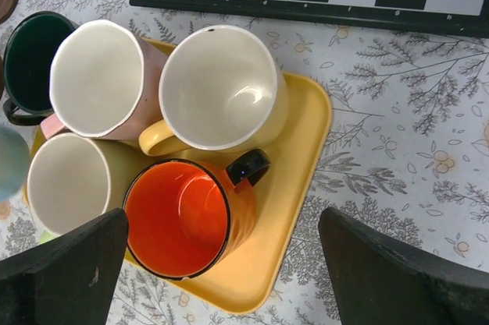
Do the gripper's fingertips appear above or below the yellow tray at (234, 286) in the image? Above.
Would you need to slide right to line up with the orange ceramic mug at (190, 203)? No.
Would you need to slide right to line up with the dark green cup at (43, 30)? No.
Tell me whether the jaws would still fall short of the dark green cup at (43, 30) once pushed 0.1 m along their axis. Yes.
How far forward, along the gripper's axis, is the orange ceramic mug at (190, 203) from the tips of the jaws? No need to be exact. 10 cm.
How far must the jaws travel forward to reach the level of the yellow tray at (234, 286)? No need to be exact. 4 cm.
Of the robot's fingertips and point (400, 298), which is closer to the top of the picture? The robot's fingertips.
